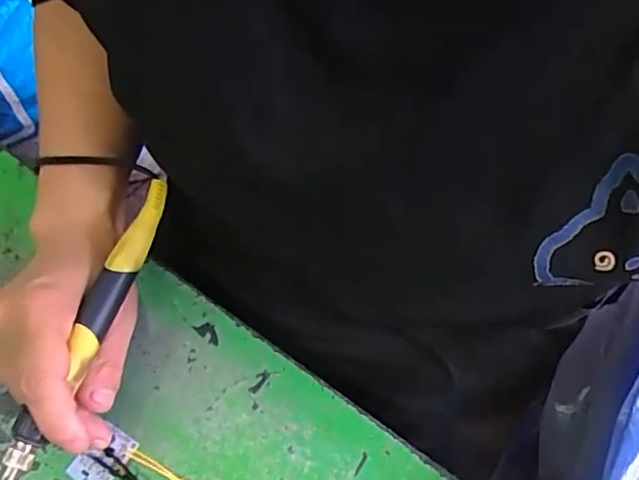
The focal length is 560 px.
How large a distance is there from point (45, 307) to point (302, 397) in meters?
0.15

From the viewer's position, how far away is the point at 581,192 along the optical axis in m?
0.20

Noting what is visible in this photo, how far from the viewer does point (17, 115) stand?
858mm

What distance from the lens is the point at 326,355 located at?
0.37 meters

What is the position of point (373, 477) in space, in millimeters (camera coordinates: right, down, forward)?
(30, 130, 307)

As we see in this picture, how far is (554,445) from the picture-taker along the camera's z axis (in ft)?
1.51

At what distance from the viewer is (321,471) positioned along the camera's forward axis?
1.012 feet

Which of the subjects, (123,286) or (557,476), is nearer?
(123,286)

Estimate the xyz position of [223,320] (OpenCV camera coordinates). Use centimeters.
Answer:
(-6.0, 5.0, 35.3)

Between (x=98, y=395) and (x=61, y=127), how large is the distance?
0.573 ft

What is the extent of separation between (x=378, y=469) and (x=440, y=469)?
0.113 feet

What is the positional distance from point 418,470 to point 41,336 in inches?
8.12

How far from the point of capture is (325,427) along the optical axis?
12.63 inches

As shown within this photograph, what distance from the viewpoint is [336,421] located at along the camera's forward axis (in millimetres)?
323

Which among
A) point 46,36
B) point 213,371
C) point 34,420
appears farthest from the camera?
point 46,36

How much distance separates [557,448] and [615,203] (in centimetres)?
33.3

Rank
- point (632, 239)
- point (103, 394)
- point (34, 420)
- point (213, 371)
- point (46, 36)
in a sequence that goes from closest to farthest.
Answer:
point (632, 239) → point (34, 420) → point (103, 394) → point (213, 371) → point (46, 36)

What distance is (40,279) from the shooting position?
0.29 m

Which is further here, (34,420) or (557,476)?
(557,476)

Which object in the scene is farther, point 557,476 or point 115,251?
point 557,476

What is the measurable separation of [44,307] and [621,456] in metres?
0.34

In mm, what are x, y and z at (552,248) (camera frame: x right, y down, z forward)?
(88, 3, 211)

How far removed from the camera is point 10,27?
0.75m
